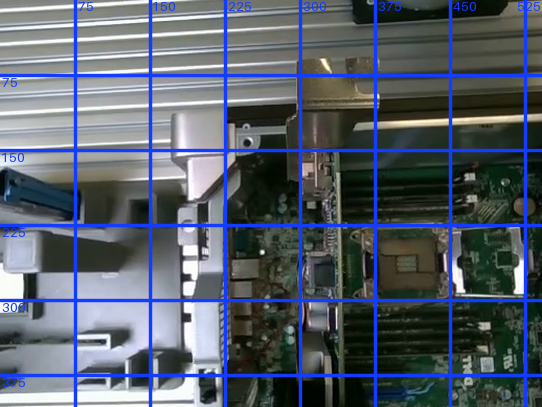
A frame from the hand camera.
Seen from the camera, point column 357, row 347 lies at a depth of 37.0 cm.
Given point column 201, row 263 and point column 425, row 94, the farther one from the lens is point column 425, row 94.
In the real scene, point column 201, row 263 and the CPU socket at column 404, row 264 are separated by 20.9 cm, point to point.
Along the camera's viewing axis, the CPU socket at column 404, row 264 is 38.2 cm out.
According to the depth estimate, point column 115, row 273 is 41.3 cm from the camera.
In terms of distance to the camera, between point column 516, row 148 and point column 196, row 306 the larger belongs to point column 516, row 148.
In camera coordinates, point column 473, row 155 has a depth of 35.6 cm.
